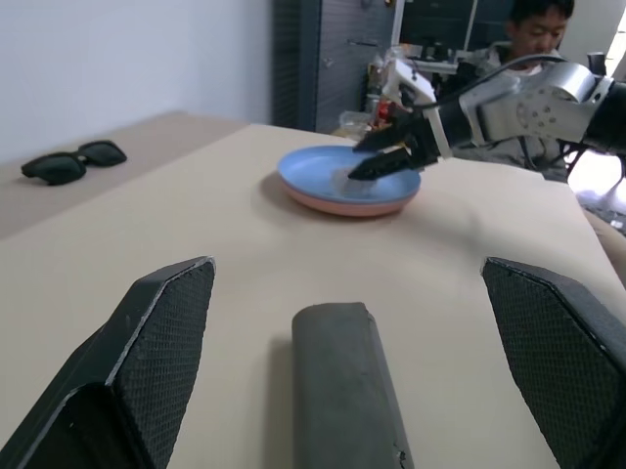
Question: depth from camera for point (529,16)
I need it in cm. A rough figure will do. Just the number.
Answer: 107

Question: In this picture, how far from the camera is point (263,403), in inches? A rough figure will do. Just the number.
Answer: 9

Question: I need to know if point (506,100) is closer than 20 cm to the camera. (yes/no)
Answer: no

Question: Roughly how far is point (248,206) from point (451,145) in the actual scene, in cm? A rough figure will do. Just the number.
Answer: 25

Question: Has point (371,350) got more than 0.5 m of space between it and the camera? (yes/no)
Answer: no

